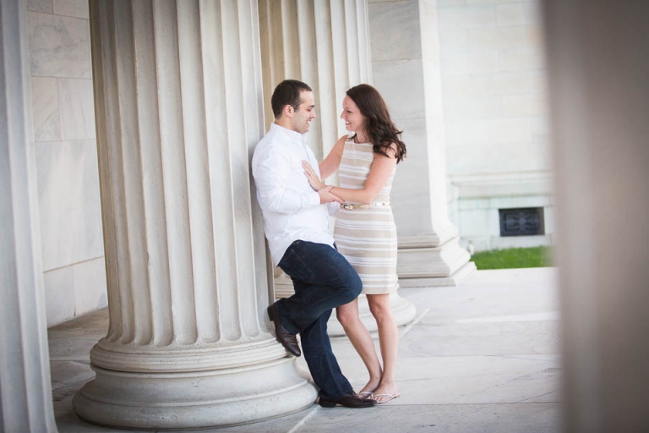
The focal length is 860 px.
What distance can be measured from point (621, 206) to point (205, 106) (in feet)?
13.0

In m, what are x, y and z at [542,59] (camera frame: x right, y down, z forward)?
(0.40, -0.28, 1.56)

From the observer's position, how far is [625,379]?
1520 mm

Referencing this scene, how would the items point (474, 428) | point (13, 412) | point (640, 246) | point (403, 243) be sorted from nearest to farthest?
point (640, 246)
point (13, 412)
point (474, 428)
point (403, 243)

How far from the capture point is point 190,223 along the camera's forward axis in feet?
17.3

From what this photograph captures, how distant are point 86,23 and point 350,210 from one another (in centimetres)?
584

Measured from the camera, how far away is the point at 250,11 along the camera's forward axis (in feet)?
18.0

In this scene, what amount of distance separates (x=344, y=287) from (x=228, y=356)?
83cm

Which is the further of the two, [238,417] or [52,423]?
[238,417]

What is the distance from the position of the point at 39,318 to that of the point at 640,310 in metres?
3.05

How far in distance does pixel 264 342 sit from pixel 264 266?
0.50 metres

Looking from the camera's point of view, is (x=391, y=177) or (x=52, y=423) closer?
(x=52, y=423)

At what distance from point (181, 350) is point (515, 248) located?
1064 cm

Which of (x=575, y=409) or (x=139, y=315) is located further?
(x=139, y=315)

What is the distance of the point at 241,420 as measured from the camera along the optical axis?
517 cm

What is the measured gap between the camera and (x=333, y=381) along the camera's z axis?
217 inches

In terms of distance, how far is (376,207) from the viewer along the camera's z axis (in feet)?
18.4

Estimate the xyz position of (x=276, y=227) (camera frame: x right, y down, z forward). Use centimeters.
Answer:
(-30, 7, 531)

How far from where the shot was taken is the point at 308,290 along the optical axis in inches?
210

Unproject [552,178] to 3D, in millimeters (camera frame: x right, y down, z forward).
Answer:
(418, -69, 1577)

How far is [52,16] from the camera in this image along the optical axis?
9.52 m

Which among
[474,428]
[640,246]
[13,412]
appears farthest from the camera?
[474,428]

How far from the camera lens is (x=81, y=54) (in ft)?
33.0
